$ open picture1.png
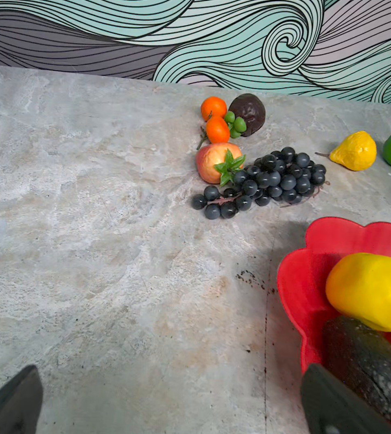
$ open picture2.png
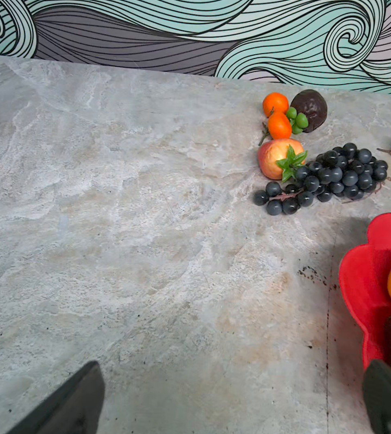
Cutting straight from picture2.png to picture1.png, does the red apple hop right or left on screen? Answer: Left
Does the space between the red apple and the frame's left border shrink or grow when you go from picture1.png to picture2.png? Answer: Grow
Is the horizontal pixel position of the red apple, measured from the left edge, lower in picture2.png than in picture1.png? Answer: No
